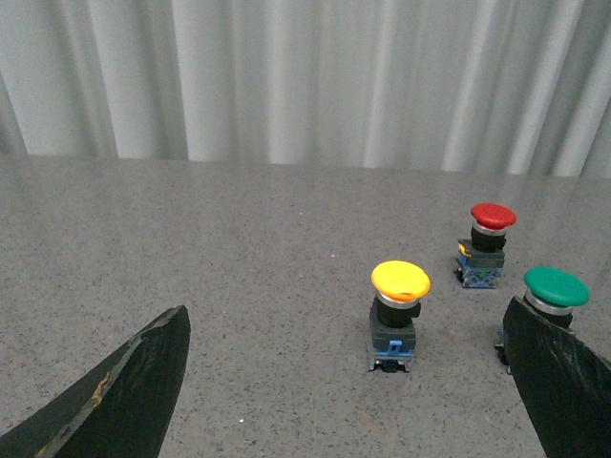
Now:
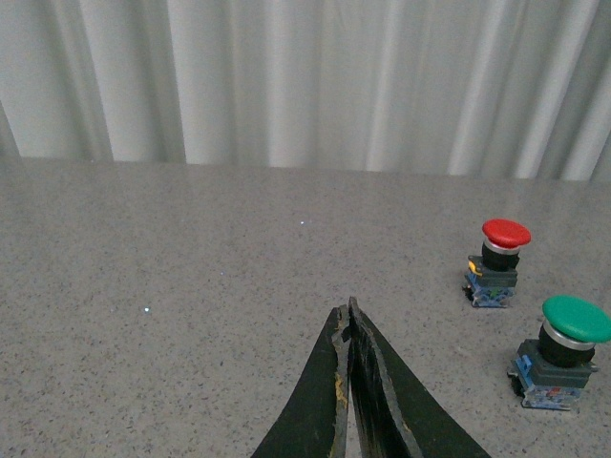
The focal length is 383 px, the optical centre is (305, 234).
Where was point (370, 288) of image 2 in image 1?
[366, 271]
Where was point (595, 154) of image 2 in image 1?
[584, 150]
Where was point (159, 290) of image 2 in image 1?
[165, 273]
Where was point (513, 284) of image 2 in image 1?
[500, 265]
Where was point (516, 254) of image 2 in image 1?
[502, 235]
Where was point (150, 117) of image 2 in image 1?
[154, 116]
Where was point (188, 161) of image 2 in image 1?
[191, 158]
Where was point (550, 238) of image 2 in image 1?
[539, 227]
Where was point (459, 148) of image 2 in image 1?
[453, 145]
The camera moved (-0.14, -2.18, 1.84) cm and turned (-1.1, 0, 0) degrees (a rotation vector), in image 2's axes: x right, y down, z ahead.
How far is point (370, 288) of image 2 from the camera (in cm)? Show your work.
Match in image 1: (366, 271)
Lens distortion: small
With the camera's turn undone = (366, 271) rotated by (1.1, 0, 0) degrees = (366, 264)
Disparity in y = 264 - 288 = -24 px
Pixels from centre = 264 - 234 = 30 px
Depth = (focal length * move down - pixels from centre * move ahead) / disparity = (383 * (-2.18) - 30 * 1.84) / (-24) = (-834.94 - 55.2) / (-24) = -890.14 / (-24) = 37.1 cm
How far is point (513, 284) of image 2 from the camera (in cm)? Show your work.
Match in image 1: (500, 265)
Lens distortion: small
With the camera's turn undone = (500, 265) rotated by (1.1, 0, 0) degrees = (500, 258)
Disparity in y = 258 - 284 = -26 px
Pixels from centre = 258 - 234 = 24 px
Depth = (focal length * move down - pixels from centre * move ahead) / disparity = (383 * (-2.18) - 24 * 1.84) / (-26) = (-834.94 - 44.16) / (-26) = -879.1 / (-26) = 33.8 cm
